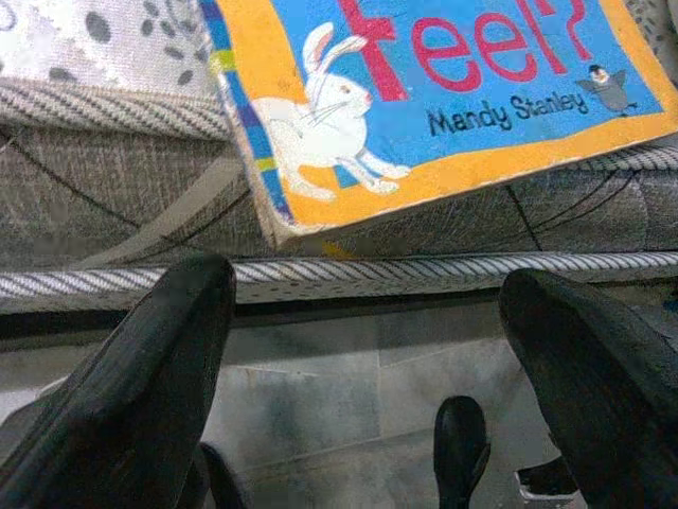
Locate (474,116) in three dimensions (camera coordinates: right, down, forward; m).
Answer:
(0.037, -0.040, 0.123)

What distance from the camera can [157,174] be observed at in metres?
0.111

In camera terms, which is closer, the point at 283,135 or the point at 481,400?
the point at 283,135

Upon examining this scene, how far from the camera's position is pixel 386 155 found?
110mm

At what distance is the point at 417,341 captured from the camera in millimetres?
646

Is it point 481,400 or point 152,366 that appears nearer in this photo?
point 152,366

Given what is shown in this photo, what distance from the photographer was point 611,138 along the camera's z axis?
142mm

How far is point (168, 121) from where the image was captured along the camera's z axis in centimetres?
10.2

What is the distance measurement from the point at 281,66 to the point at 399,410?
59.0 centimetres

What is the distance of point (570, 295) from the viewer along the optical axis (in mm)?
79

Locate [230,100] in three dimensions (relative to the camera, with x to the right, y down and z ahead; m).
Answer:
(-0.027, -0.037, 0.103)

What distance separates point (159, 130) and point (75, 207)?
0.109ft

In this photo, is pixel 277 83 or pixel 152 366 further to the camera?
pixel 277 83

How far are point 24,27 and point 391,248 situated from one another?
120mm

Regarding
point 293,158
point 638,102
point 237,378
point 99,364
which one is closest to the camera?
point 99,364

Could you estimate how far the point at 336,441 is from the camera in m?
0.597

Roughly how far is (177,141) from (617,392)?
10.4 centimetres

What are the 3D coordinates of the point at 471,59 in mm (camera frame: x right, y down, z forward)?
(38, -58, 128)

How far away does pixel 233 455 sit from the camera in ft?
1.837

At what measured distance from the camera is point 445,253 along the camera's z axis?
17.5cm

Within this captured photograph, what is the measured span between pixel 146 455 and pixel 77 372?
0.60 inches

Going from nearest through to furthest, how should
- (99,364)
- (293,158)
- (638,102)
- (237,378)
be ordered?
(99,364) → (293,158) → (638,102) → (237,378)
